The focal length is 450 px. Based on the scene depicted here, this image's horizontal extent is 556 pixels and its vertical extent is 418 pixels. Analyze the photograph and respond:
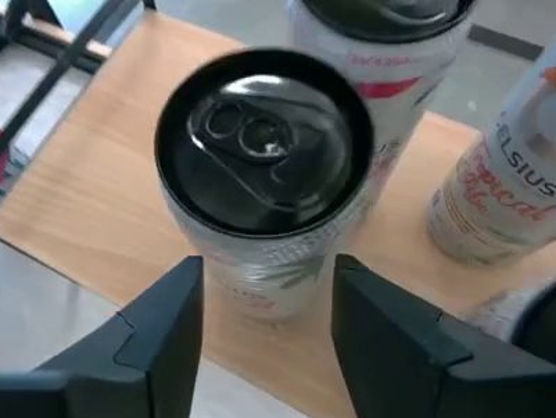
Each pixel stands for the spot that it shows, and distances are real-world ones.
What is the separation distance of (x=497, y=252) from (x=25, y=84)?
0.480 metres

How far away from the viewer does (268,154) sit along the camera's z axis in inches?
4.35

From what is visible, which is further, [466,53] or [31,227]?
[466,53]

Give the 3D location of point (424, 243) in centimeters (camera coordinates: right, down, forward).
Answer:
(8.1, 1.9, 26.3)

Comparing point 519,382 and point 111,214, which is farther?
point 111,214

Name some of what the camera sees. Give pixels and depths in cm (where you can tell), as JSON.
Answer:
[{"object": "pink band", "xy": [386, 89]}, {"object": "tall silver can", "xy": [262, 164], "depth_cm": 10.9}]

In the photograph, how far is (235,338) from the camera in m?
0.253

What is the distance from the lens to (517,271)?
257mm

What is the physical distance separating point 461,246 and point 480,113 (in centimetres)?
135.4

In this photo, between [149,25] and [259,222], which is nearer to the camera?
[259,222]

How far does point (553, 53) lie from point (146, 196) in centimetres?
22.5

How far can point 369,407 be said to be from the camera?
0.280ft

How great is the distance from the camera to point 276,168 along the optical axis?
4.31 inches

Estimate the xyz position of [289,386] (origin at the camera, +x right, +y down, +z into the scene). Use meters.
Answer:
(0.005, 0.093, 0.239)

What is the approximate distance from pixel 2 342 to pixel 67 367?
1.459 ft

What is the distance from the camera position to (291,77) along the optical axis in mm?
120

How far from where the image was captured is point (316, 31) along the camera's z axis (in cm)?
12.9

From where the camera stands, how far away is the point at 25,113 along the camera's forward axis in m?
0.258
